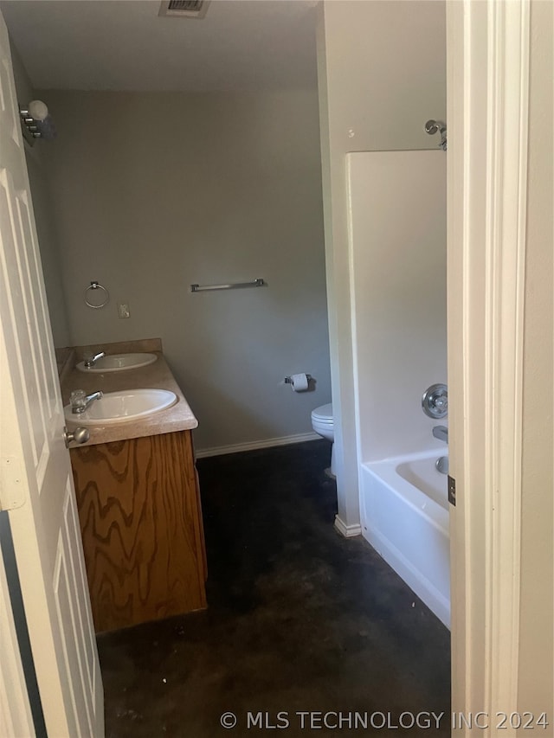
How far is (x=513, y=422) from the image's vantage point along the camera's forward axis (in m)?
0.93

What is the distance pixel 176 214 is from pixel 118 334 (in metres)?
0.83

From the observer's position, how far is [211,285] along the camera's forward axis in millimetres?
3553

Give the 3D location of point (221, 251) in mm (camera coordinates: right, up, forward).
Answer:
(-359, 756, 3539)

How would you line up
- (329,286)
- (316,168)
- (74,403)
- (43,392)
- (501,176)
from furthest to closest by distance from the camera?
(316,168) → (329,286) → (74,403) → (43,392) → (501,176)

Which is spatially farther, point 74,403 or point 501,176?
point 74,403

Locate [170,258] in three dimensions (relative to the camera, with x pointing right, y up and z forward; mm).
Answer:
(-673, 697, 3465)

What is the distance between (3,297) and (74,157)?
2671mm

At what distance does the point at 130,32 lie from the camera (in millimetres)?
2402

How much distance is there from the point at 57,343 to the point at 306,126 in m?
2.06

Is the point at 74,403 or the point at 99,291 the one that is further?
the point at 99,291

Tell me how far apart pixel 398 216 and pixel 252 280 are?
1.43 meters

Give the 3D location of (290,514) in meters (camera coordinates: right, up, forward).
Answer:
(0.07, -0.75, 2.84)

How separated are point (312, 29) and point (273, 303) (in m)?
1.64

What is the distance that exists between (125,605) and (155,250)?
7.02ft

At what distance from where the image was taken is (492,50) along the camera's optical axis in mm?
838

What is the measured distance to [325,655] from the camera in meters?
1.86

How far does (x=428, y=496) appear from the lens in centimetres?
239

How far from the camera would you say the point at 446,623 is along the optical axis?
6.37 feet

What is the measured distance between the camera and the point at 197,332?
3586 mm

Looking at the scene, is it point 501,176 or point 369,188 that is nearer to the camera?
point 501,176

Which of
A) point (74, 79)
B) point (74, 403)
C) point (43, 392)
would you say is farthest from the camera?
point (74, 79)

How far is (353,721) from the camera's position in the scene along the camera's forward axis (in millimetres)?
1597
